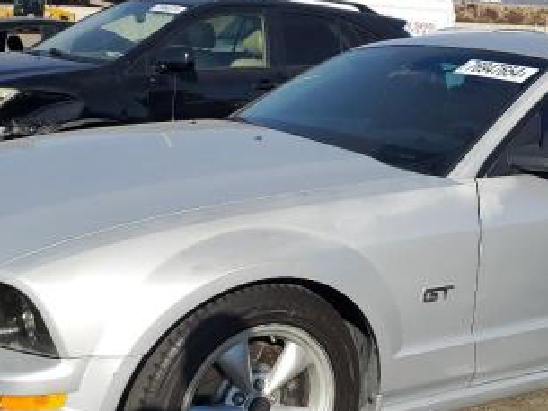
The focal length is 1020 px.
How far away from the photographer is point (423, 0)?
19.5 meters

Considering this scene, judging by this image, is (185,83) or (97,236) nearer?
(97,236)

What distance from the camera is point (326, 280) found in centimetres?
315

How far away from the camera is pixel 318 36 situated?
326 inches

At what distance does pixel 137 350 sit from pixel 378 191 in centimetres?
102

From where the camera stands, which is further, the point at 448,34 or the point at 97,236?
the point at 448,34

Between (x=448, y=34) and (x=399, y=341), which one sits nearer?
(x=399, y=341)

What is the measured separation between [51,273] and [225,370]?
2.08ft

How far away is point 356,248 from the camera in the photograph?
3.23m

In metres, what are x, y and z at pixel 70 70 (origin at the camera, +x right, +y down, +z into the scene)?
(-1.44, -0.95, 7.50)

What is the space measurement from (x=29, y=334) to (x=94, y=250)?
29 cm

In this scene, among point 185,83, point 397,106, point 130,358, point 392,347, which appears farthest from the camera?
point 185,83

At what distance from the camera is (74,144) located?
394 cm

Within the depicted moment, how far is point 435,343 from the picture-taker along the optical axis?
3.45m

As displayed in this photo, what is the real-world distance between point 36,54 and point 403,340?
5.61 m

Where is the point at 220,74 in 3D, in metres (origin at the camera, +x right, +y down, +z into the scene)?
(-0.40, -0.99, 7.86)

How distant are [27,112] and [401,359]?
457cm

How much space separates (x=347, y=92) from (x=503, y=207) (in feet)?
3.50

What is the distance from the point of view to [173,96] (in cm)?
763

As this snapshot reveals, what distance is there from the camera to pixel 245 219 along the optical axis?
122 inches

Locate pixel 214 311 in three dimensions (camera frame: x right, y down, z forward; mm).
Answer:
(-173, 310, 2979)

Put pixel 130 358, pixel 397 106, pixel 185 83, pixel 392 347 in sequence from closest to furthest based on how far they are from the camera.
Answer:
pixel 130 358
pixel 392 347
pixel 397 106
pixel 185 83

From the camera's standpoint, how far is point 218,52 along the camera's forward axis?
26.1 feet
